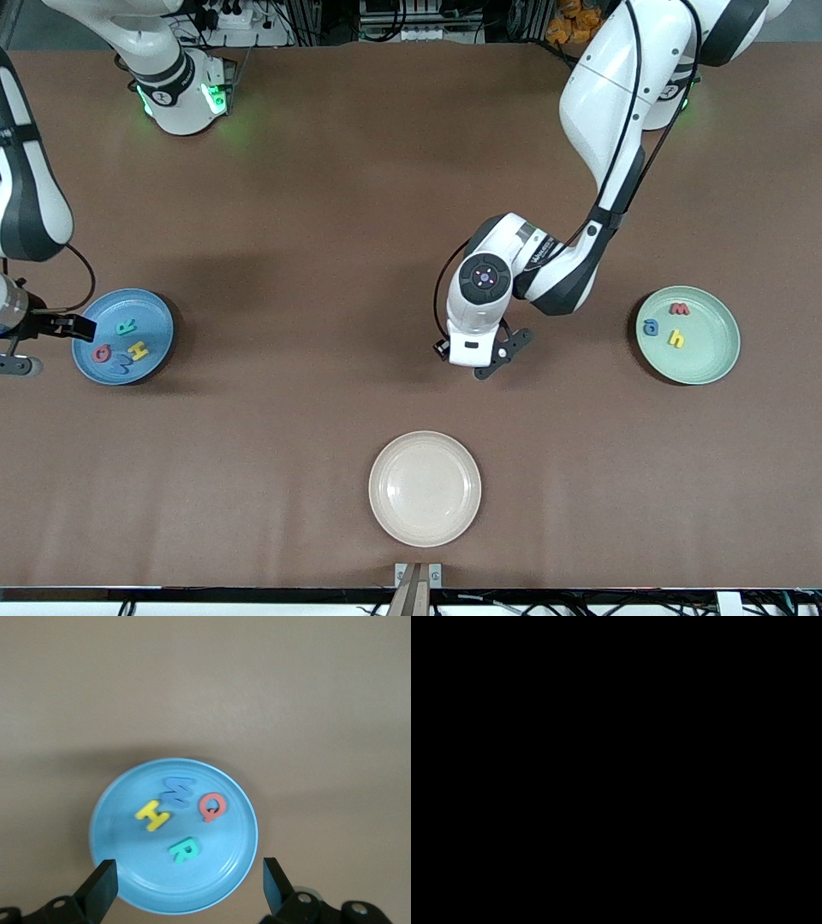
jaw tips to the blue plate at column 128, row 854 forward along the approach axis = 14.2 centimeters
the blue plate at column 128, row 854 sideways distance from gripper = left: 8.6 centimeters
